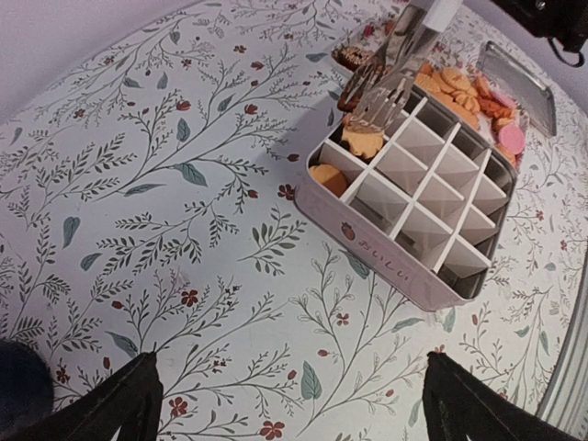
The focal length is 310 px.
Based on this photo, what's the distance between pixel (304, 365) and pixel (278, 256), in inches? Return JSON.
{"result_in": 3.7}

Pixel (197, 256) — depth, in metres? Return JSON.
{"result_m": 0.253}

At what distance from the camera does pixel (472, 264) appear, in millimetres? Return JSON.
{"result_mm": 236}

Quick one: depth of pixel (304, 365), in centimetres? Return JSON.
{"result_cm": 23.2}

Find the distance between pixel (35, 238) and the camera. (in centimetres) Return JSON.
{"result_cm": 23.1}

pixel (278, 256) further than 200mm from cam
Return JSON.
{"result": true}

